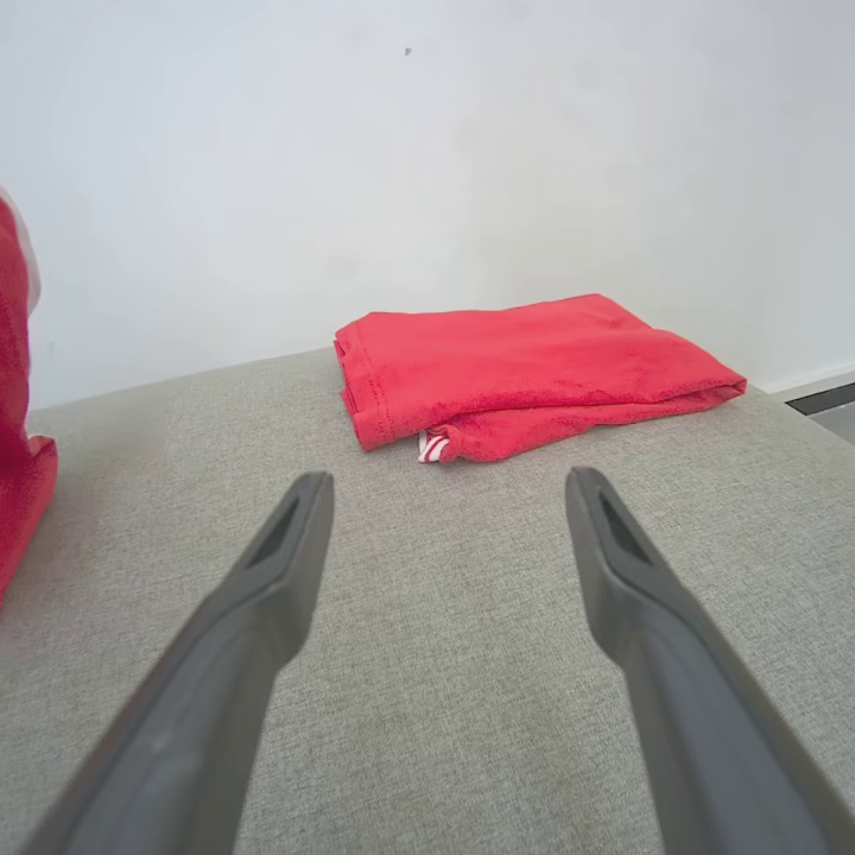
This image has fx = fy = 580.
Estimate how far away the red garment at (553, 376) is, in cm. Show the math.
Real size ≈ 21.3 cm
Endpoints: (343, 394), (719, 362)
Size in the image = √((719 − 343)² + (394 − 362)²) = 377 px
Depth = focal length × real size ÷ size in the image = 580 × 21.3 ÷ 377 = 32.8 cm
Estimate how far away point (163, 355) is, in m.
0.562
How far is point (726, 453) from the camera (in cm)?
28.9
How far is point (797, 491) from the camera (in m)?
0.264
